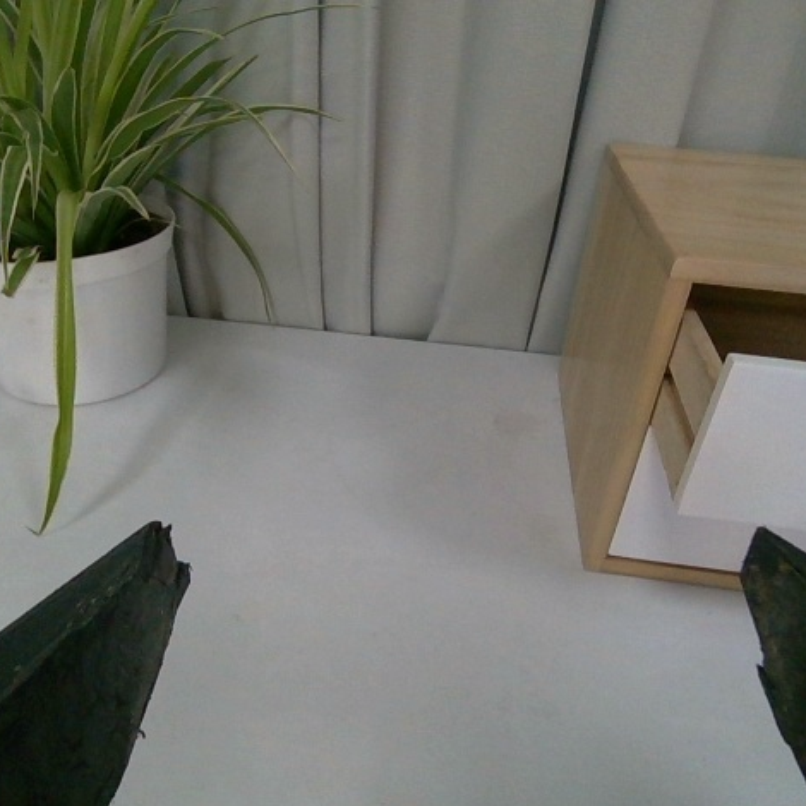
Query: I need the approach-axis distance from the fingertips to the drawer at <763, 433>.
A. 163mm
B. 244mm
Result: A
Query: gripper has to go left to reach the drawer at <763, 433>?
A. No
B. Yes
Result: A
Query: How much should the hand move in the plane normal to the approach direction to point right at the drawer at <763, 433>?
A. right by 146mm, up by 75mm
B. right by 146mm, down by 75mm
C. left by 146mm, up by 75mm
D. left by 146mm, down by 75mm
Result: B
